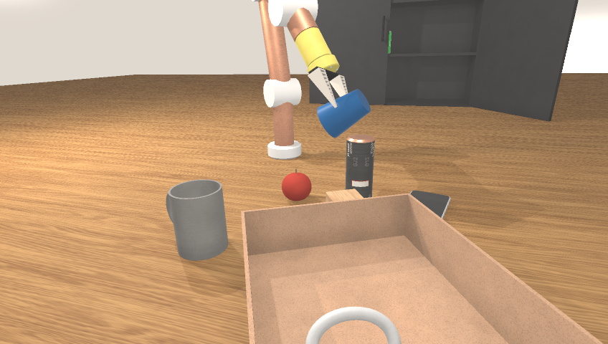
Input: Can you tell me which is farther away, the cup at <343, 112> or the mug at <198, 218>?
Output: That's the cup.
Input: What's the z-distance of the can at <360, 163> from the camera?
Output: Close to 624 millimetres.
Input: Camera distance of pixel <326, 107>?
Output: 689 millimetres, roughly.
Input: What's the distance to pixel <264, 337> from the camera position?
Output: About 354 millimetres.
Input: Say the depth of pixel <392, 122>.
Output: I'd estimate 1438 millimetres.
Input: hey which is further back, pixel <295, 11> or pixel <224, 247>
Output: It would be pixel <295, 11>.
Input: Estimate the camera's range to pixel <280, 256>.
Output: 493 millimetres from the camera.
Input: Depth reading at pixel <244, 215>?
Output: Approximately 476 millimetres.
